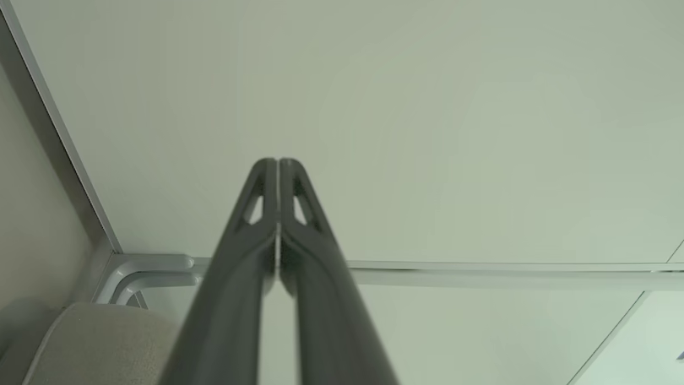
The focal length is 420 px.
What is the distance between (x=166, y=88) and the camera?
0.574 metres

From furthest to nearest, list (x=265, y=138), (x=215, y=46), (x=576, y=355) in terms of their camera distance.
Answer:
(x=576, y=355), (x=265, y=138), (x=215, y=46)

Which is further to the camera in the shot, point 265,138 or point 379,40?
point 265,138

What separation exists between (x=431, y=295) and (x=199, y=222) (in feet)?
1.636

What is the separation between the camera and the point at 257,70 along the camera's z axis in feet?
1.853

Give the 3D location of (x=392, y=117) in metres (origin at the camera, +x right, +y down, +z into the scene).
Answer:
(0.074, -0.113, 0.628)

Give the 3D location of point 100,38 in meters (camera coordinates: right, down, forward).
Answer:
(-0.339, -0.217, 0.513)

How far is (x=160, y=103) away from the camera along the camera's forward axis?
591 mm

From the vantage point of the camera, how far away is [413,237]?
2.672 ft

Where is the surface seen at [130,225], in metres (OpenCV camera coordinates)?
(-0.419, 0.070, 0.773)

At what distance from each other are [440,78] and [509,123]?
13.0cm

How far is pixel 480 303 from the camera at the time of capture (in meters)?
0.935

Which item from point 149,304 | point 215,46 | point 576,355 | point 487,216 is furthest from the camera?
point 576,355

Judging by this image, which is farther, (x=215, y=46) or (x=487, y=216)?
(x=487, y=216)

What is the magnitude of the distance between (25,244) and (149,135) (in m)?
0.287

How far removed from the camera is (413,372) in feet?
3.739

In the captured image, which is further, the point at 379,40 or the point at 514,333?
the point at 514,333

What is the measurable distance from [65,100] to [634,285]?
1057mm

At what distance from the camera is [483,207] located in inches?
29.74

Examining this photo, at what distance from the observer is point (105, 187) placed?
702mm

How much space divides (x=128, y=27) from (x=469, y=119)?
0.504 metres

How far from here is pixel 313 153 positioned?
2.192 feet

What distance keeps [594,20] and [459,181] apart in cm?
28.9
